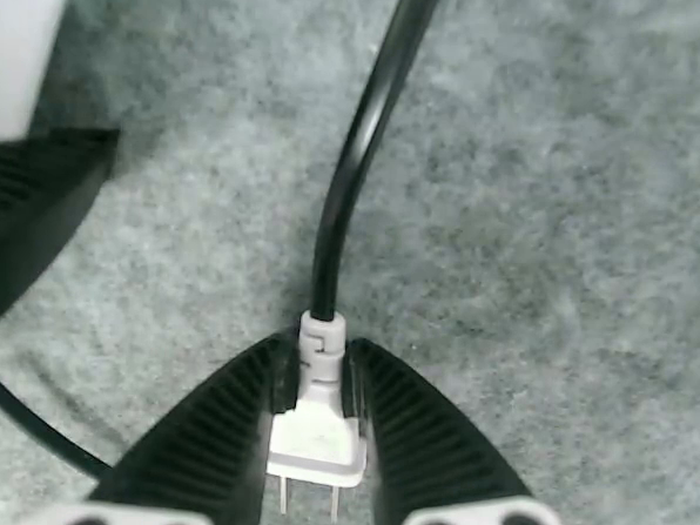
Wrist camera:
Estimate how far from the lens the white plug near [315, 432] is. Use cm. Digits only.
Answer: 11.9
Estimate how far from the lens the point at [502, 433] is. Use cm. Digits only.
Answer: 13.0
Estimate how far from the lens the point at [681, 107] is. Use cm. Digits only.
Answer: 9.8
